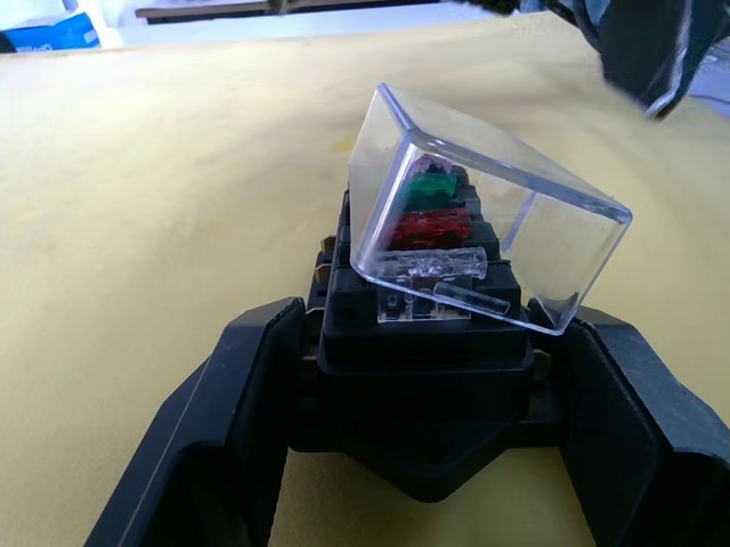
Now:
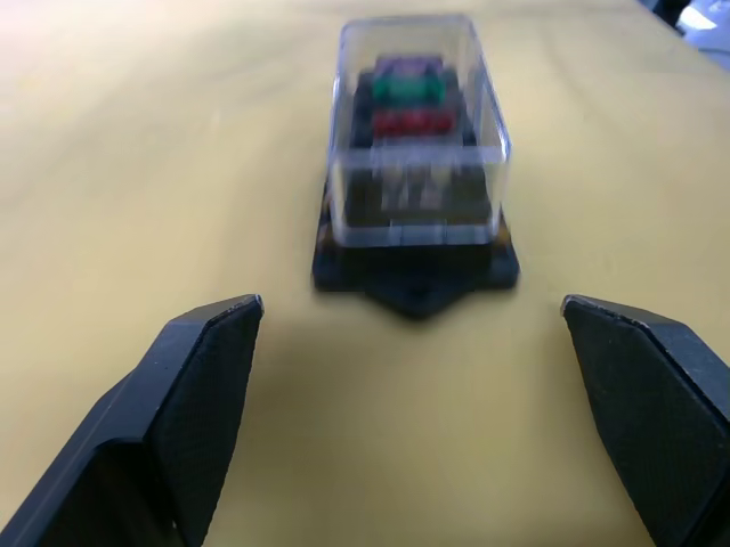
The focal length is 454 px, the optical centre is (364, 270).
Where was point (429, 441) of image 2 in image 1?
out of view
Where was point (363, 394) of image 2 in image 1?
out of view
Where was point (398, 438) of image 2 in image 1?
out of view
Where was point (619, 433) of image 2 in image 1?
on the gripper
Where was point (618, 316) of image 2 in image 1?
on the gripper
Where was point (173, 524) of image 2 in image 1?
on the gripper
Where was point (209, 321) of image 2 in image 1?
on the gripper
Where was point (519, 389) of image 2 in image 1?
out of view
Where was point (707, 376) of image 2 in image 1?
on the gripper
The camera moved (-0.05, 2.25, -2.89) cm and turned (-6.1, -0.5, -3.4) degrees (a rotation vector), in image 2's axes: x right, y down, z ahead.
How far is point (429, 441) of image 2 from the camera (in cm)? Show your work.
Match in image 1: out of view, so can't triangulate
Estimated depth ≈ 9.4 cm
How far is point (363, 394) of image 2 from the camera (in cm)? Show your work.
Match in image 1: out of view, so can't triangulate
Estimated depth ≈ 10.1 cm
